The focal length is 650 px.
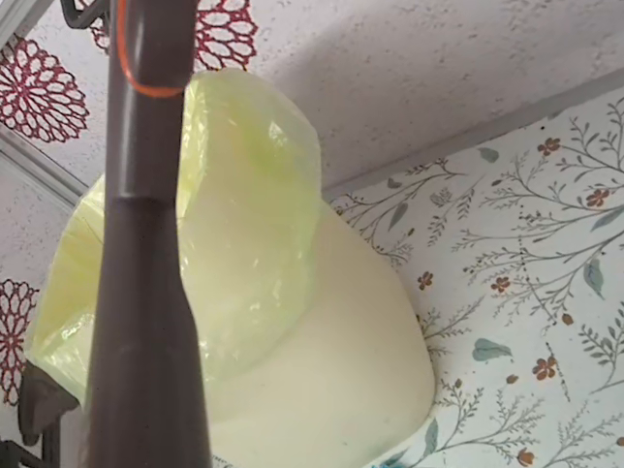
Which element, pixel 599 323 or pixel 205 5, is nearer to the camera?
pixel 599 323

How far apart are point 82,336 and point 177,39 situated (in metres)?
0.330

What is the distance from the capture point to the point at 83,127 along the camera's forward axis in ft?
2.879

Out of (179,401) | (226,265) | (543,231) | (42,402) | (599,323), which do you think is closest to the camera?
(179,401)

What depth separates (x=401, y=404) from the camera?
0.533 m

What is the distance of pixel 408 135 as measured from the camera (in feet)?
2.516

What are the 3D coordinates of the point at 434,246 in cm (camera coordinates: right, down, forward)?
(10.2, 1.0, 65.1)

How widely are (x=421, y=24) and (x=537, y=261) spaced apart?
233mm

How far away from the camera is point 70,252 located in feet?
1.849

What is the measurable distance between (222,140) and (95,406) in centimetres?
35.7

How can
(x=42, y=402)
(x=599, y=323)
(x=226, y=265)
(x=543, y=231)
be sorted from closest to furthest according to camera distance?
(x=226, y=265), (x=599, y=323), (x=543, y=231), (x=42, y=402)

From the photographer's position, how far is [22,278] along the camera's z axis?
91.6 centimetres

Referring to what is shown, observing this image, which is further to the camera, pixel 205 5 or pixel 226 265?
pixel 205 5

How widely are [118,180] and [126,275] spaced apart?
0.020 m

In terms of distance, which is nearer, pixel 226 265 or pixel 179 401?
pixel 179 401

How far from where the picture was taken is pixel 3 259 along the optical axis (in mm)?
899

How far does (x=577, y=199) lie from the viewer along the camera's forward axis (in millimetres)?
573

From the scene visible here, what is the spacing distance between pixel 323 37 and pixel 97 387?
2.045ft

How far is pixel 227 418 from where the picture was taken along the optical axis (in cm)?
49.0

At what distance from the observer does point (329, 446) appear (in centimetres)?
53.4

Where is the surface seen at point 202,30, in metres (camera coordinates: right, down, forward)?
(-0.123, -0.210, 0.703)

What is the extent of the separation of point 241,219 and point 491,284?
0.828ft

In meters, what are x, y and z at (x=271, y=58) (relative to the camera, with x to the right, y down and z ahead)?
(-0.050, -0.181, 0.719)
